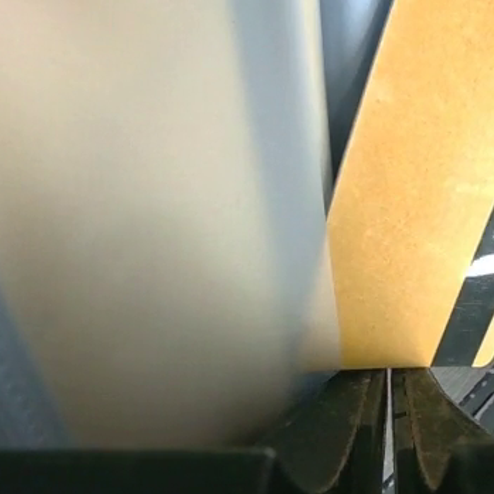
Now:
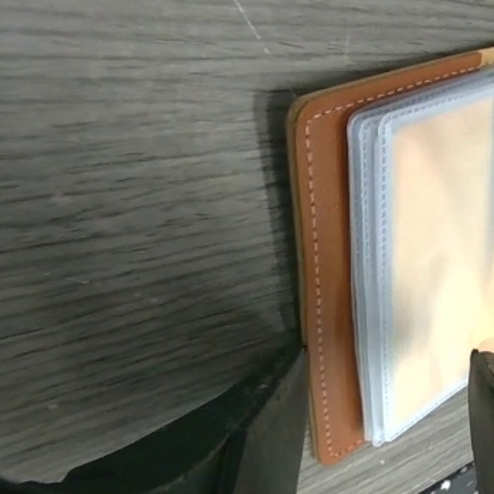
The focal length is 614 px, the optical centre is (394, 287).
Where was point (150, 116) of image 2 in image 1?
out of view
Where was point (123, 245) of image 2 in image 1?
out of view
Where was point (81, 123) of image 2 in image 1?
out of view
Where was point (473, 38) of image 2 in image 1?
out of view
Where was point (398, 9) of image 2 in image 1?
out of view
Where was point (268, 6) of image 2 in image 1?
out of view
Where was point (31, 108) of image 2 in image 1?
out of view
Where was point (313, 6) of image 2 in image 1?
out of view
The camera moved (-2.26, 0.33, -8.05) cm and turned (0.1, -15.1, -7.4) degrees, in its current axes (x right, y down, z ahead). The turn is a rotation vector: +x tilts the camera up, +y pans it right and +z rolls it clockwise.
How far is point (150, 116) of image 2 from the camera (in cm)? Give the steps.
In image 1: out of view, so can't triangulate
Depth ≈ 10.5 cm
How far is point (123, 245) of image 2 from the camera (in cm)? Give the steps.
In image 1: out of view, so can't triangulate
Depth ≈ 11.0 cm
